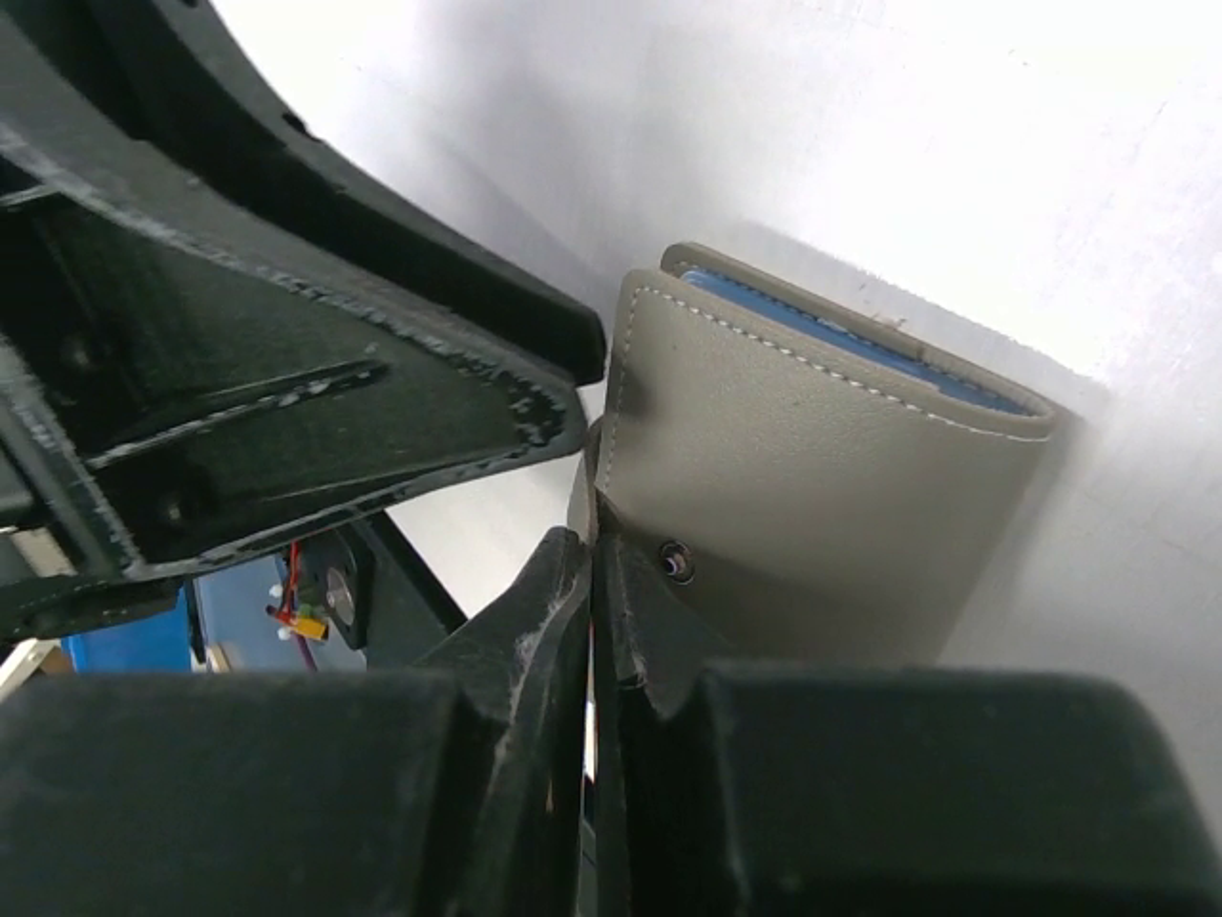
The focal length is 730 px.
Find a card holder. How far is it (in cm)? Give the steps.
Pixel: (821, 472)
Endpoints: (608, 394), (985, 562)
Span in the image = √((985 - 608)² + (562 - 394)²) = 413 px
Actual span ≈ 7.0 cm
Distance = focal length × actual span / span in the image = 730 × 7.0 / 413 = 12.4 cm
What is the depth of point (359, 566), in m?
0.336
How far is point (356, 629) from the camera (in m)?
0.361
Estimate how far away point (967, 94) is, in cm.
10.4
